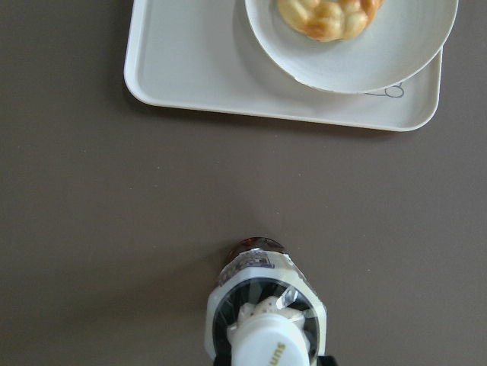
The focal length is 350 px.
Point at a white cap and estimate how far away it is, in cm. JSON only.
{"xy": [268, 339], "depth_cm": 13.4}
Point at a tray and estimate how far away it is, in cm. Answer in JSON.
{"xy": [195, 57], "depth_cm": 35.9}
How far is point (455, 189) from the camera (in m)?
0.343
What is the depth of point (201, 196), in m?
0.351
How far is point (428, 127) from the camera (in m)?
0.348
